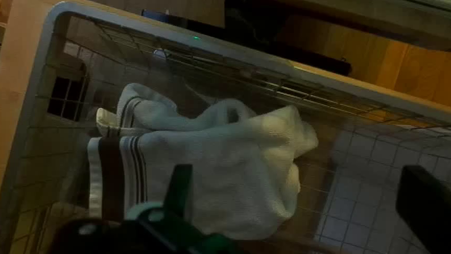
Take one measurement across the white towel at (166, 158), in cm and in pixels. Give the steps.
Real size ≈ 28.9 cm
Edges: (87, 147), (298, 177)
Apparent size = √((298 − 87)² + (177 − 147)²) = 213 px
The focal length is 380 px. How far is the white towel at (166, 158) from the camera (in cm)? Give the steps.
Distance = focal length × real size / apparent size = 380 × 28.9 / 213 = 51.6 cm
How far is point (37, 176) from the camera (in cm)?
44.7
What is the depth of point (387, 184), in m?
0.58
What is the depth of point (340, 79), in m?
0.36
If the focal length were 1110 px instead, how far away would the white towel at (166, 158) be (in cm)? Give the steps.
Distance = focal length × real size / apparent size = 1110 × 28.9 / 213 = 150.6 cm
